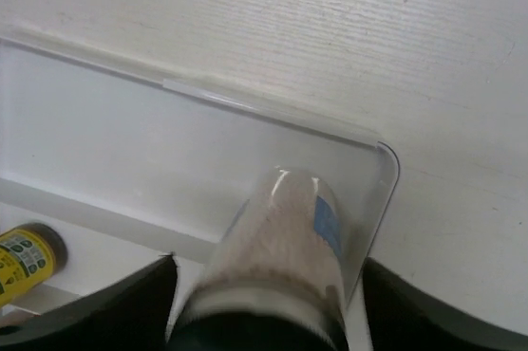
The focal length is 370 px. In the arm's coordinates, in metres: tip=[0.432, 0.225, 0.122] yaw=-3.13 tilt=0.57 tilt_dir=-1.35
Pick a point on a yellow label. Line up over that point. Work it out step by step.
Yellow label: at (16, 261)
Going straight down, the gripper lands at: (268, 265)
Gap right in the image ≈ -0.176 m
Gap up in the image ≈ -0.038 m
Image right, in the arm's axes = (cos(yaw), sin(yaw)) = (cos(-3.13), sin(-3.13)) = (-1.000, -0.012)
Image up, in the arm's axes = (-sin(yaw), cos(yaw)) = (0.012, -1.000)
Move = gap right * image right + gap up * image up = -0.176 * (-1.000, -0.012) + (-0.038) * (0.012, -1.000) = (0.176, 0.040) m
New position = tip + move = (0.432, 0.225) + (0.176, 0.040) = (0.608, 0.265) m
Distance to move = sqrt(0.176^2 + 0.040^2) = 0.180 m
Already lined up (within 0.02 m)? 0.180 >= 0.02, so no
